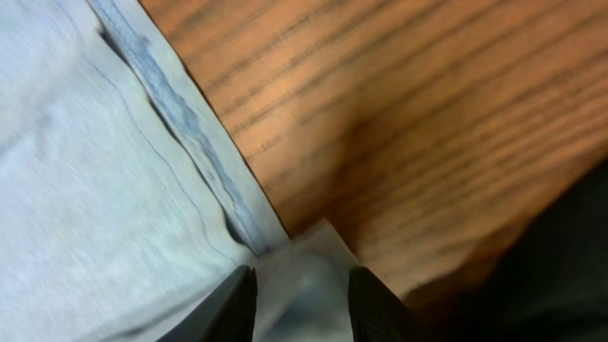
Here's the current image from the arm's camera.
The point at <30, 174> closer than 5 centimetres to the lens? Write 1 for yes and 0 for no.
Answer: 0
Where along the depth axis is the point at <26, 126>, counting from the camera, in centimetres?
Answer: Looks like 12.0 centimetres.
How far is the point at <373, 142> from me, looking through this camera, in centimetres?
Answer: I'd say 10.9 centimetres.
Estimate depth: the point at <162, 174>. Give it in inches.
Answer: Estimated at 4.7 inches.
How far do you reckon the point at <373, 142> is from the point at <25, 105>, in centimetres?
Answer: Just about 13.4 centimetres.
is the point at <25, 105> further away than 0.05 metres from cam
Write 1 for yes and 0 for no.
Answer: 1
